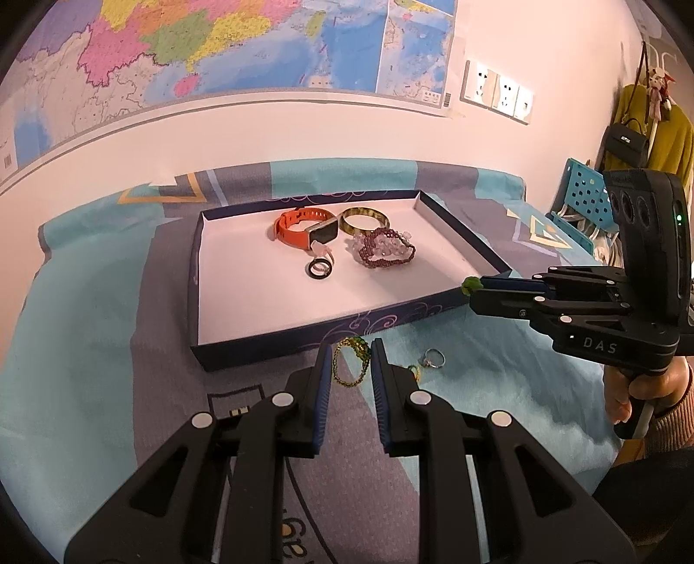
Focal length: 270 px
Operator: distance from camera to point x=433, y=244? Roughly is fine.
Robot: 12in.
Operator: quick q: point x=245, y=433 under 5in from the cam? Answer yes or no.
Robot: Yes.
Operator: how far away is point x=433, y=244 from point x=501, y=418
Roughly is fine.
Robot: 11in.
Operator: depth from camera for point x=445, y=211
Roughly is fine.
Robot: 13in.
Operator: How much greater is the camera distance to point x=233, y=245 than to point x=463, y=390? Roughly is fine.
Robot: 4in.
